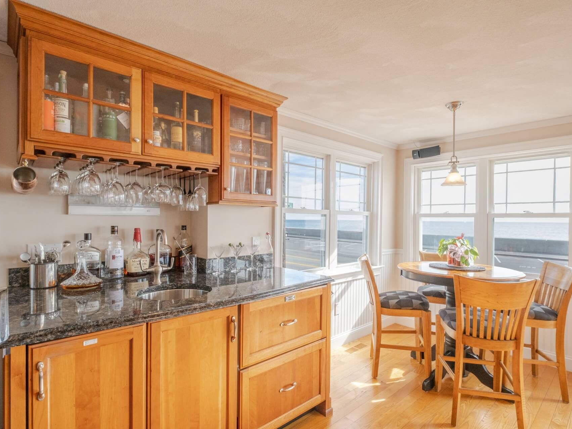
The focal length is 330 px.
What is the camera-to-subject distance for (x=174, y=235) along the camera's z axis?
8.34 feet

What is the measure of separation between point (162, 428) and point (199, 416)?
0.60 feet

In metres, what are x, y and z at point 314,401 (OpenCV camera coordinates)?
(0.19, 1.23, 2.19)

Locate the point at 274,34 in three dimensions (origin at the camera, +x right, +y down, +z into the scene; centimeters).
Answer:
(-6, -93, 174)

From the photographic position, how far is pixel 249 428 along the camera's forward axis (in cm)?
186

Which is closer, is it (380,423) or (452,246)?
(380,423)

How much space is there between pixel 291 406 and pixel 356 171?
2571 mm

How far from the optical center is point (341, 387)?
2.63 m

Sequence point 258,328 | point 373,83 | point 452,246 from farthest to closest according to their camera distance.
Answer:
1. point 452,246
2. point 373,83
3. point 258,328

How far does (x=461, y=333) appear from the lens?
218 cm

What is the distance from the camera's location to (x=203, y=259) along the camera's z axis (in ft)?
8.12

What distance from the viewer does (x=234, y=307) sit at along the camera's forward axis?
1775 millimetres

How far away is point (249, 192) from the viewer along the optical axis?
2.42 meters

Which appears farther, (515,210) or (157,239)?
(515,210)

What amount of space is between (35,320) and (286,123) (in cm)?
226

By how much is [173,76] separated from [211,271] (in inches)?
52.2

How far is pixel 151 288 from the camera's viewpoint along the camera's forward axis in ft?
6.59

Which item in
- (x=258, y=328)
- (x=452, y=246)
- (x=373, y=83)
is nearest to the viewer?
(x=258, y=328)

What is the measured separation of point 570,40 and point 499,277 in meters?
1.56

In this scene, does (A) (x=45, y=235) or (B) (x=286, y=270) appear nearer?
(A) (x=45, y=235)

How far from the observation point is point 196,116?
2158mm

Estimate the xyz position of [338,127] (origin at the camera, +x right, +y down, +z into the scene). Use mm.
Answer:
(548, -894, 3437)

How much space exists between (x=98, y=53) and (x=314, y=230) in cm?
226
